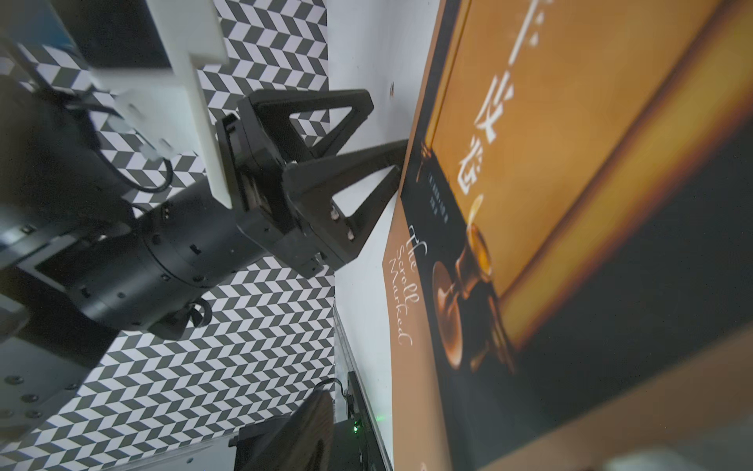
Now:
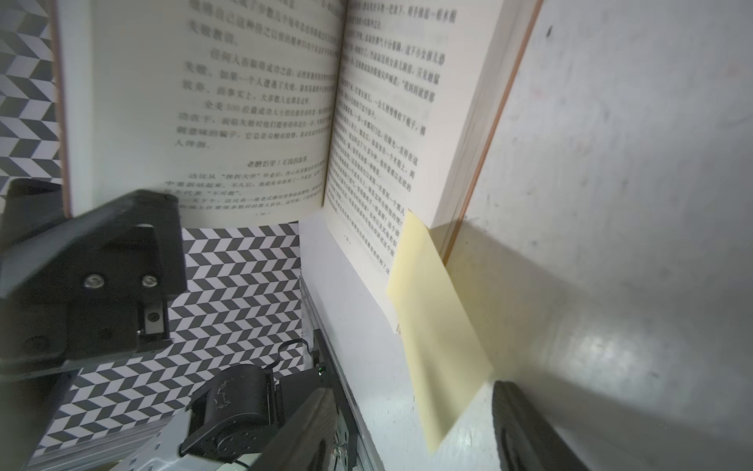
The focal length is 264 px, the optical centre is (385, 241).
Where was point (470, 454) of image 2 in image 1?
out of view
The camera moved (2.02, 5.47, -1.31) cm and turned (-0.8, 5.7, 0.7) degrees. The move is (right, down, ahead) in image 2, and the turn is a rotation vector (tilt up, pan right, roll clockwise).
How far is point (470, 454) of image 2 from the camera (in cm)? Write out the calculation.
In image 1: out of view, so can't triangulate
Depth by eye ≈ 11.2 cm
